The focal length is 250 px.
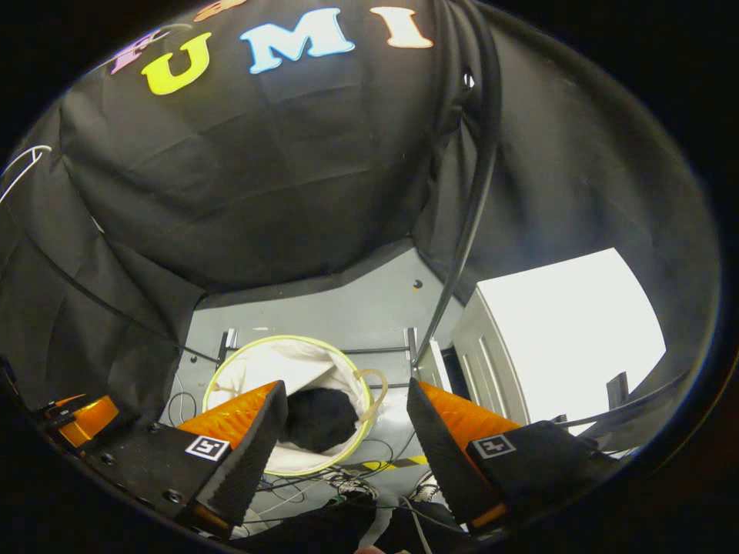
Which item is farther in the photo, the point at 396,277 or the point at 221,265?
the point at 396,277

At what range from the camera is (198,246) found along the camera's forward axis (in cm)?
81.9

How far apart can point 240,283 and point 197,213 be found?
1.447ft

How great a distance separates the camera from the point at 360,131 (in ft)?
2.31

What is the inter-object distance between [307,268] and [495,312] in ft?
2.95

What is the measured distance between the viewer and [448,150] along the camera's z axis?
34.39 inches

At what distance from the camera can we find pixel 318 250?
3.442 feet

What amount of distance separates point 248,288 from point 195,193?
0.59 m

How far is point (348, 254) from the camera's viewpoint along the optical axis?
1128 millimetres

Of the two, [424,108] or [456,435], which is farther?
[424,108]

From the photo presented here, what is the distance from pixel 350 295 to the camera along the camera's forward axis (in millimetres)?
1131

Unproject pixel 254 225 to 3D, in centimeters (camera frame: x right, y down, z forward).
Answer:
(-43.9, -23.1, 85.5)

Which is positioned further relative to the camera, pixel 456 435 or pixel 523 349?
pixel 523 349

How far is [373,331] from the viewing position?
101.0 centimetres

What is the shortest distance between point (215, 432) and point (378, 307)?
1026 mm

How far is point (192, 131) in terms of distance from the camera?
20.04 inches

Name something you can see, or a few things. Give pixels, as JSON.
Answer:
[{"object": "clothes", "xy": [318, 419]}]

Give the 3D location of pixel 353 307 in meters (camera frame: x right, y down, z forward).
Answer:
(-0.069, 0.154, 1.088)
